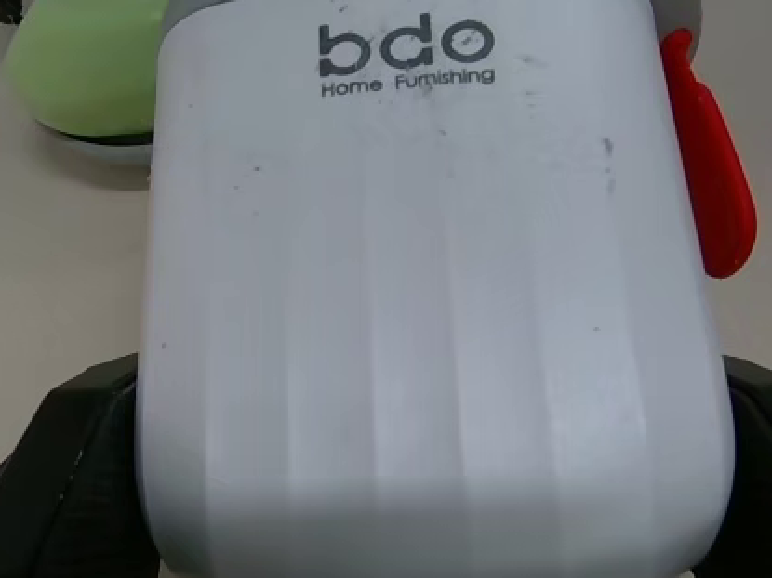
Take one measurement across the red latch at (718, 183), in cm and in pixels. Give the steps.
True size ≈ 3.2 cm
Edges: (685, 30), (737, 270)
Apparent size = √((737 - 685)² + (270 - 30)²) = 246 px
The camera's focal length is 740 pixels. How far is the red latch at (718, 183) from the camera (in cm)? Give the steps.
Distance from the camera = focal length · true size / apparent size = 740 · 3.2 / 246 = 9.6 cm
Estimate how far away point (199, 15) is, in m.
0.089
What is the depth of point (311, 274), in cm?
7.3
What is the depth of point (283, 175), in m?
0.078
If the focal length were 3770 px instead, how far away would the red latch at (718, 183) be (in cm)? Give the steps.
Distance from the camera = focal length · true size / apparent size = 3770 · 3.2 / 246 = 49.0 cm
